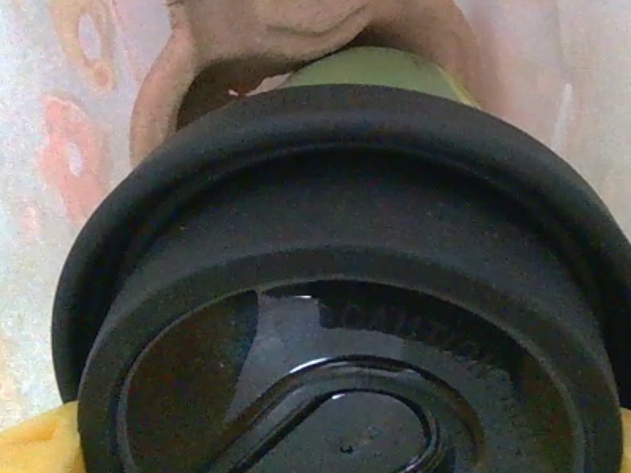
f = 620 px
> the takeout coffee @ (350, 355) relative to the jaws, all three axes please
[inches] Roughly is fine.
left: 0 in / up: 1 in / back: 0 in
